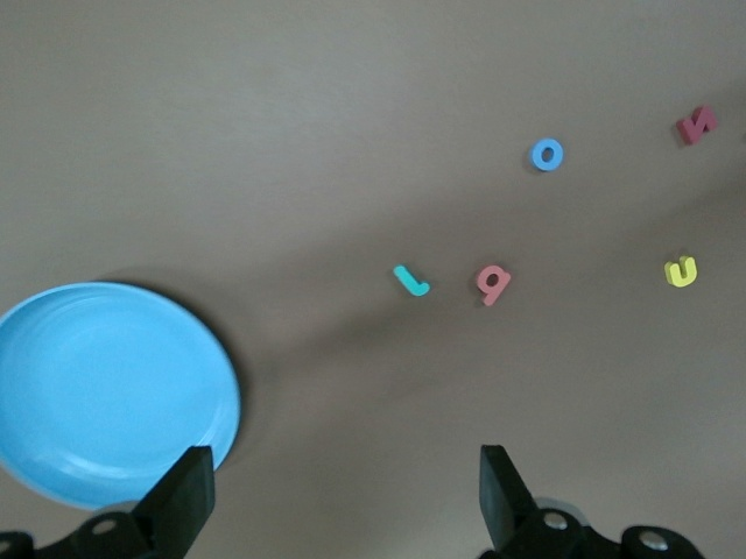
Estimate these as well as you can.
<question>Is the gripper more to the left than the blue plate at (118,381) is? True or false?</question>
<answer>false</answer>
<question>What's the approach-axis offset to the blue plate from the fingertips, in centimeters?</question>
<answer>around 20.0 cm</answer>
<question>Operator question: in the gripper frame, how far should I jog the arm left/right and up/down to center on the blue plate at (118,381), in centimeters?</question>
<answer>left 20.1 cm, then down 3.5 cm</answer>
